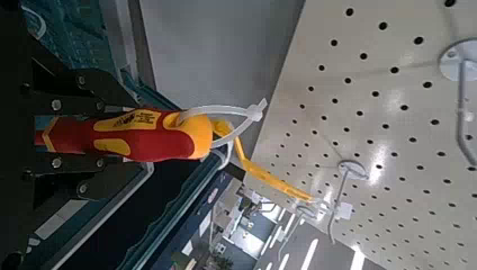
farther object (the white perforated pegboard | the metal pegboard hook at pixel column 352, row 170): The metal pegboard hook
